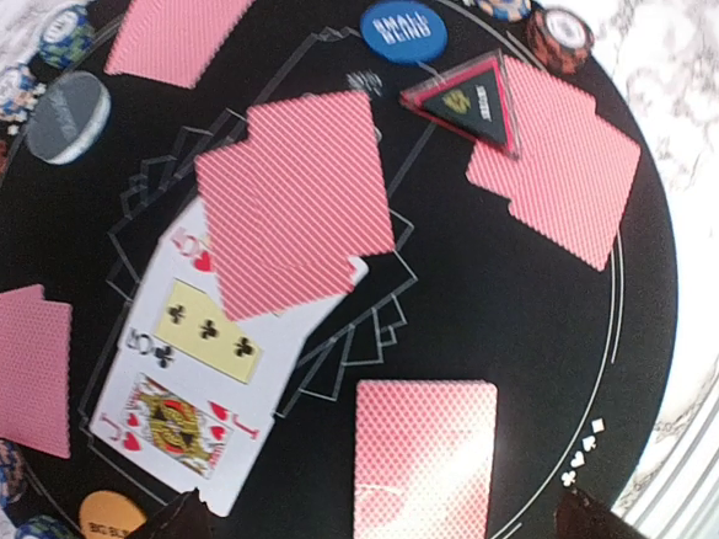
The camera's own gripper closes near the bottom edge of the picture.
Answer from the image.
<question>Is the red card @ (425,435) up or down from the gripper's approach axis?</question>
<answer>Down</answer>
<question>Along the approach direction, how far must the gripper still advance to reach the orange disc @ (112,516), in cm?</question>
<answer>4.8 centimetres</answer>
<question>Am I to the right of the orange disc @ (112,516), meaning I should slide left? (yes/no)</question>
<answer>Yes</answer>
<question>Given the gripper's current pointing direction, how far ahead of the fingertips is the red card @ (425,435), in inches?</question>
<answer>3.1 inches</answer>
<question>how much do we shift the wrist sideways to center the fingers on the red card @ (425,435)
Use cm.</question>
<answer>Right 2.1 centimetres</answer>
